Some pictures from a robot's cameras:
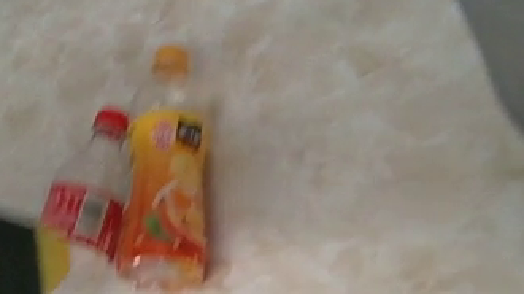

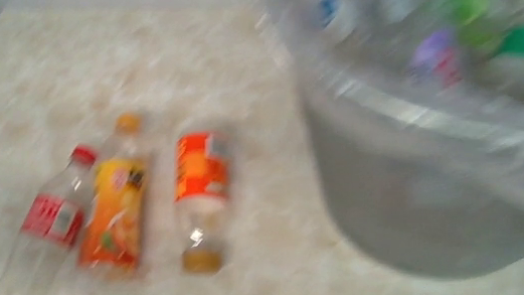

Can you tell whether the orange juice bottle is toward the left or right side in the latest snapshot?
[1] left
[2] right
[1] left

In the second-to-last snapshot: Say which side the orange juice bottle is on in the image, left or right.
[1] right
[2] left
[2] left

